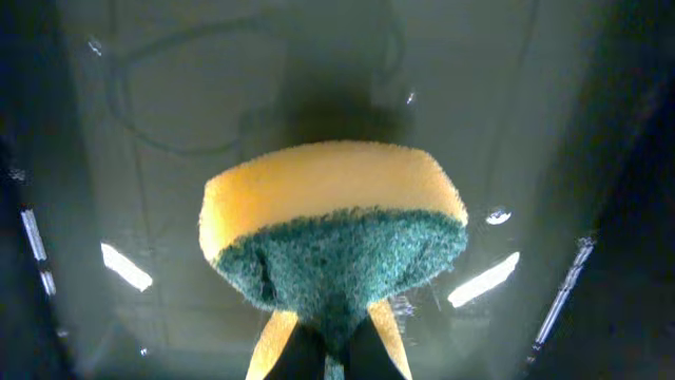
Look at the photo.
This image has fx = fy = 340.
From the sponge at (332, 223) to pixel (624, 110) it is 8.9 centimetres.
Looking through the camera, pixel (624, 110) is about 9.2 centimetres away.
Relative to the camera, the sponge at (332, 223) sits at a depth of 6.3 centimetres.
Pixel (637, 58) lies at a distance from pixel (526, 19) of about 3.2 centimetres.
The real-world distance between pixel (142, 216) and pixel (375, 86) is approximately 7.9 centimetres.
Looking through the camera, pixel (375, 86) is about 8.9 centimetres away.
The camera sees pixel (637, 58) at a depth of 8.7 centimetres.
The distance from the camera to pixel (526, 19) is 8.3 centimetres.
